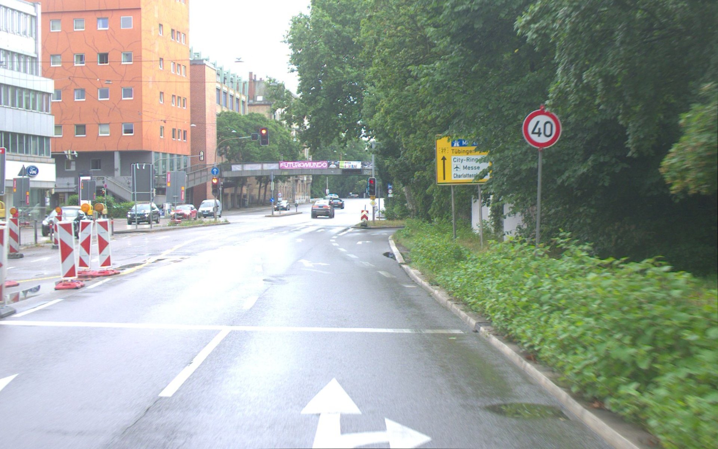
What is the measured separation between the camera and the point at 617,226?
2697cm

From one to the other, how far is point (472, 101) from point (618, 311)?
20632mm

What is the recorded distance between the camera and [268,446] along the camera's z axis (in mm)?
8472

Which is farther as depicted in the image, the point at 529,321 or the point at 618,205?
the point at 618,205

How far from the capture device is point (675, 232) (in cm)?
2683

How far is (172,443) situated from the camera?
854 centimetres

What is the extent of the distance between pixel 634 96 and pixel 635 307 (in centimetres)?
841

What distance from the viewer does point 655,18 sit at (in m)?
18.5

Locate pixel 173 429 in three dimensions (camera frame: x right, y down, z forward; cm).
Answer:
(-130, 148, 912)

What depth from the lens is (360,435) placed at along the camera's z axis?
9.01 meters

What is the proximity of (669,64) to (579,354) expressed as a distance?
23.2ft

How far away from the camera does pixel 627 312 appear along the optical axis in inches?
363

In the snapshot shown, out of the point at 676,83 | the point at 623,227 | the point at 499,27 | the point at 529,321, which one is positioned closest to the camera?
the point at 529,321

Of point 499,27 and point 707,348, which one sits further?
point 499,27

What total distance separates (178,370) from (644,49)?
688 centimetres

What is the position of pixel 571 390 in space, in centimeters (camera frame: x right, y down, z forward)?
(186, 147, 1114)

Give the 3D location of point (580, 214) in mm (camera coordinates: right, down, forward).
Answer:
(4964, -116, 28342)

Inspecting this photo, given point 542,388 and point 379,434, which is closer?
point 379,434

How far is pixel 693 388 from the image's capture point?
8.21 m

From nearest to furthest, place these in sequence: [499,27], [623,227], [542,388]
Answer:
1. [542,388]
2. [499,27]
3. [623,227]

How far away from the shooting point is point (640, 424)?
8.73 m

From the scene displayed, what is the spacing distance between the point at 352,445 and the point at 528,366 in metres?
4.62

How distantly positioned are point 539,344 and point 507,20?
49.5ft
